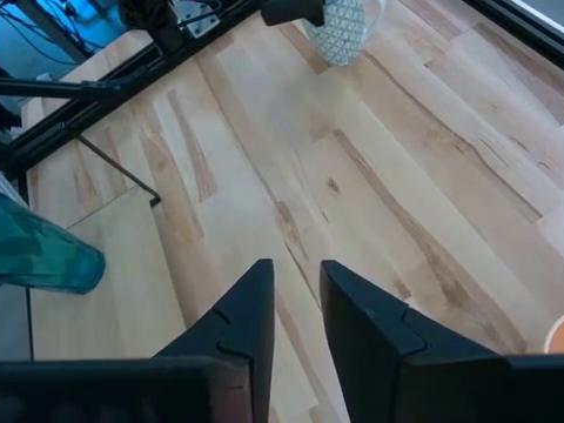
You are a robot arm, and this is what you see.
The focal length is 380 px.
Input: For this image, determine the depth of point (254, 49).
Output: Approximately 60.9 centimeters.
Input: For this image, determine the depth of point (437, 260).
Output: Roughly 38.9 centimeters.
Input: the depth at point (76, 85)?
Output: Estimated at 61.0 centimeters.
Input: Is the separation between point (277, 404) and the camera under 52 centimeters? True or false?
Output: true
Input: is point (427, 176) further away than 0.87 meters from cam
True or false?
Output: false
